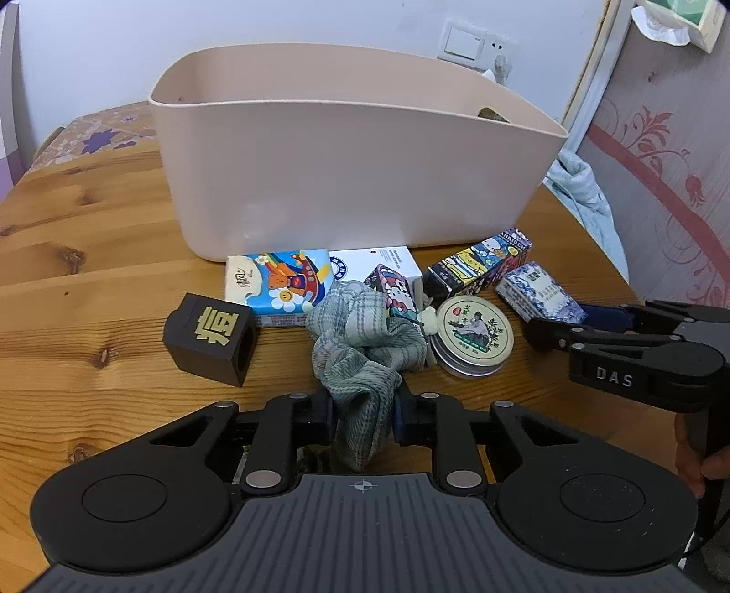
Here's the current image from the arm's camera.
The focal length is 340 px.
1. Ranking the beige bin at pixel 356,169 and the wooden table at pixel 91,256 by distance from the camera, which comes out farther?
The wooden table is the farther one.
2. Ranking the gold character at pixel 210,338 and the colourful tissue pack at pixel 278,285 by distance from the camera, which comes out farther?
The colourful tissue pack is the farther one.
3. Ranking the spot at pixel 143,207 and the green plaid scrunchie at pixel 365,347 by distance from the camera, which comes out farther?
The spot at pixel 143,207 is the farther one.
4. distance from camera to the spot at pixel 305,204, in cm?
I'd estimate 18.6 cm.
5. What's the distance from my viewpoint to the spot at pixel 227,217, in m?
I'd say 0.180 m.
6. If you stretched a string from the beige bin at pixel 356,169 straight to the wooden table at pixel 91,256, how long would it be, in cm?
Straight line: 21.4 cm.
